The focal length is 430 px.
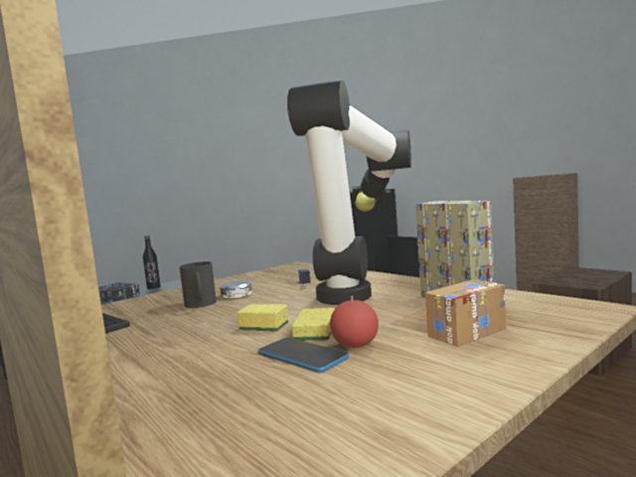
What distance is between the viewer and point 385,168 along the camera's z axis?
1.184 meters

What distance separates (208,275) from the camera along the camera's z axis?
1.100 meters

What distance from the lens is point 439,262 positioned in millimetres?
935

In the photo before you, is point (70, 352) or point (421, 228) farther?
point (421, 228)

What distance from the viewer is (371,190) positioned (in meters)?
1.303

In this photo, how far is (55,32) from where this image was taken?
0.187m

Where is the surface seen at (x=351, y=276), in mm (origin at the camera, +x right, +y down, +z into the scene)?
(79, 90, 1013)

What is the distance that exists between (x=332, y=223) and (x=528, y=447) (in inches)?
54.28

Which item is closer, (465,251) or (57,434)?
(57,434)

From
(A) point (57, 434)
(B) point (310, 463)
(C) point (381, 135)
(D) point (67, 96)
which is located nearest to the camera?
(D) point (67, 96)

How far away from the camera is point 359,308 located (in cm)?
71.0

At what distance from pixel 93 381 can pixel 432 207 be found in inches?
32.44

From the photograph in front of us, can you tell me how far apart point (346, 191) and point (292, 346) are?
0.389 metres

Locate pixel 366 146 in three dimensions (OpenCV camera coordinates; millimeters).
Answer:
(119, -227, 1058)

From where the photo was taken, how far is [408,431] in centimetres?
47.5

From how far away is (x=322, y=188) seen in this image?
3.141ft

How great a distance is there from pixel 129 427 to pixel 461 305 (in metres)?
0.510
